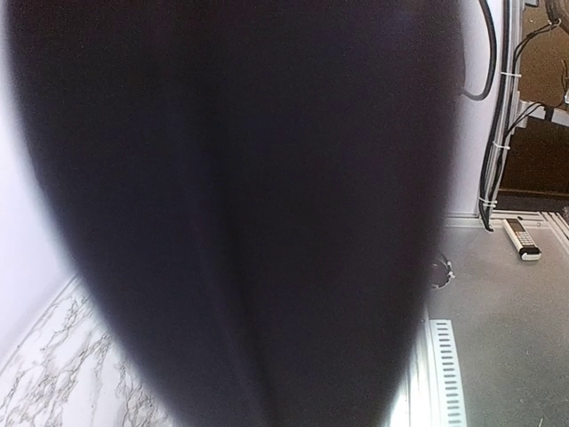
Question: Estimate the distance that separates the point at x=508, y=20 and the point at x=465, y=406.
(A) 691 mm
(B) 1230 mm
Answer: (A) 691 mm

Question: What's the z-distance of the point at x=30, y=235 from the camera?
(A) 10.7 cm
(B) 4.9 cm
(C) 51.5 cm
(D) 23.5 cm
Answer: (C) 51.5 cm

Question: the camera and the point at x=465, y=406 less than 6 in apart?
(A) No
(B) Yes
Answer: (A) No

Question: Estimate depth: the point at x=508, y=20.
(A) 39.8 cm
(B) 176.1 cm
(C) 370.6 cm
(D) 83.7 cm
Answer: (A) 39.8 cm

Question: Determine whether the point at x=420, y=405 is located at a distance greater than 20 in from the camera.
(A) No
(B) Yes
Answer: (A) No

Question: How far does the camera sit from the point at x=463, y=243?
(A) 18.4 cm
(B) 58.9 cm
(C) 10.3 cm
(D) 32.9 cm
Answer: (B) 58.9 cm

